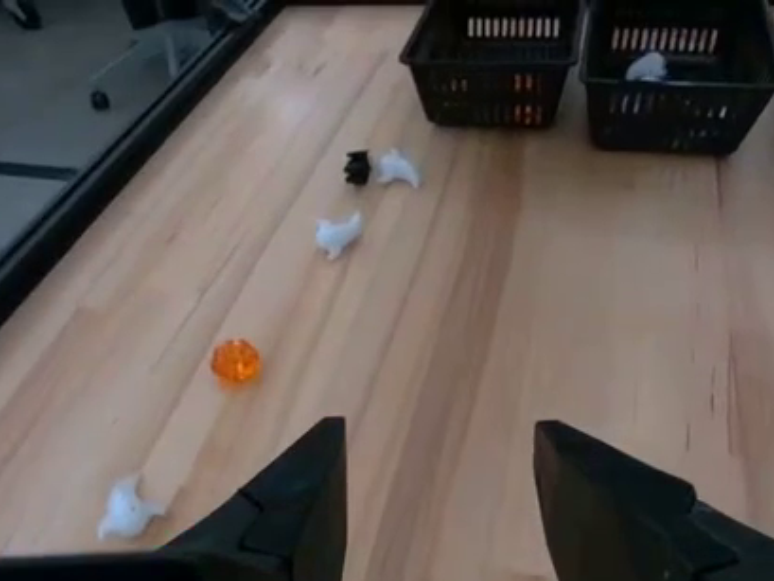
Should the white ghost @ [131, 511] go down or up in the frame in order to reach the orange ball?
Up
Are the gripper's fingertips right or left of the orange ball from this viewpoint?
Right
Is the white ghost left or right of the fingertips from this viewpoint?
Left
